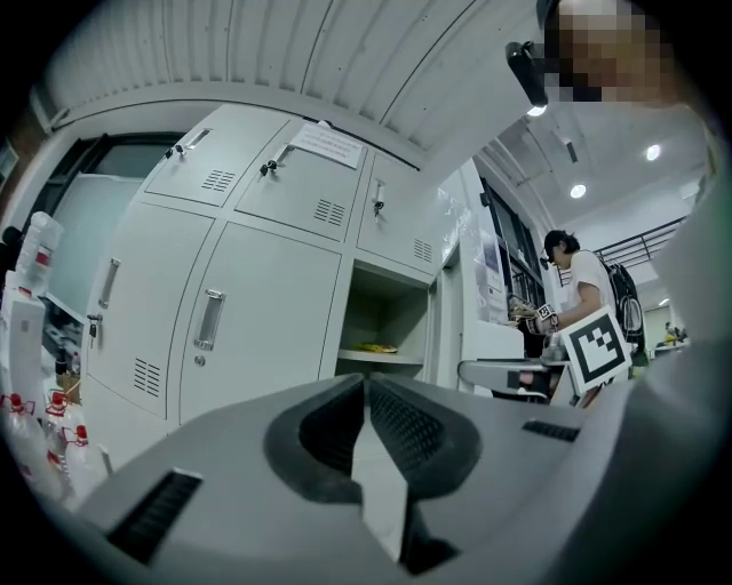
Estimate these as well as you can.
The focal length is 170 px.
1. How far is the surface at [380, 231] to the surface at [414, 419]?
around 0.441m
2. Give a pixel on any closed doors, and its distance along the optical axis in m.
[257, 321], 0.284m
3. From the camera's point of view, is the surface at [400, 383] or the surface at [488, 167] farther away?
the surface at [488, 167]
